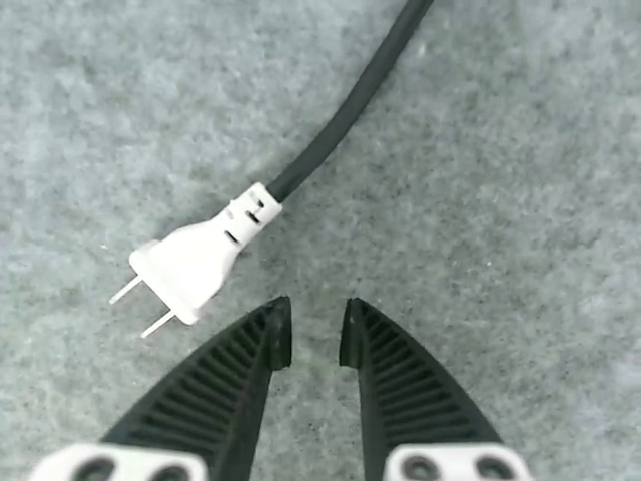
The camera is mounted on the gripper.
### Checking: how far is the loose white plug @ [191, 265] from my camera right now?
0.117m

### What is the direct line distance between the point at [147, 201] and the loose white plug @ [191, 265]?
0.025m

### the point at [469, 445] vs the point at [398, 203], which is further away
The point at [398, 203]

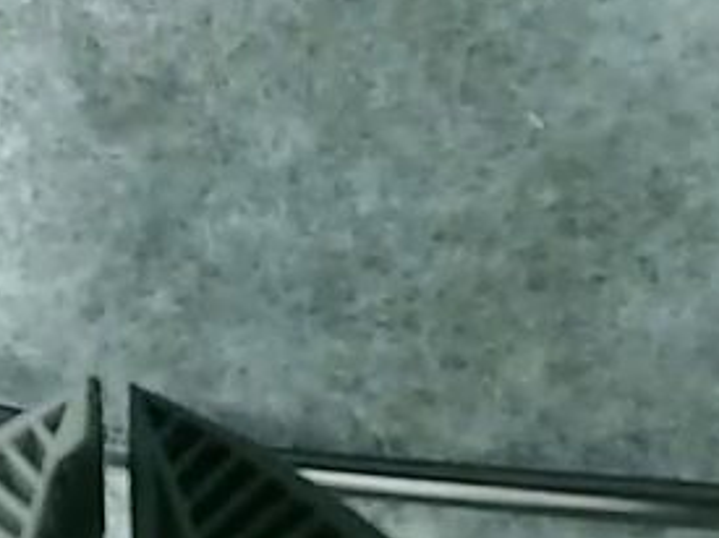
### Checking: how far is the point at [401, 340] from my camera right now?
0.143m

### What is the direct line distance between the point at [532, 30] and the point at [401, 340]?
0.040m

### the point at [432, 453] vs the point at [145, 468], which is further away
The point at [432, 453]

